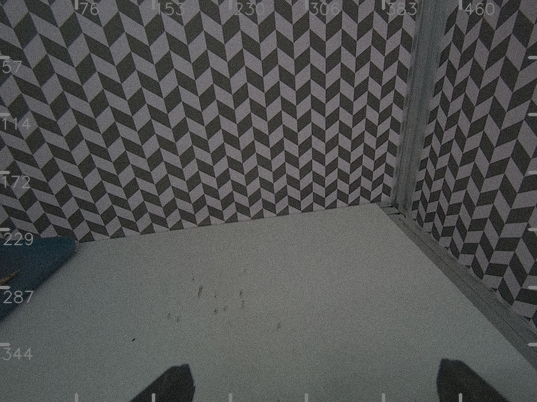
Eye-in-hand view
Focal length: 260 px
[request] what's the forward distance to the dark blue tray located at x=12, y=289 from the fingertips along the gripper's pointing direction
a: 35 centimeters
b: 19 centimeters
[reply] b: 19 centimeters
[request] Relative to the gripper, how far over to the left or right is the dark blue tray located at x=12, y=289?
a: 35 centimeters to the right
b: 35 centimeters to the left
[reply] b: 35 centimeters to the left
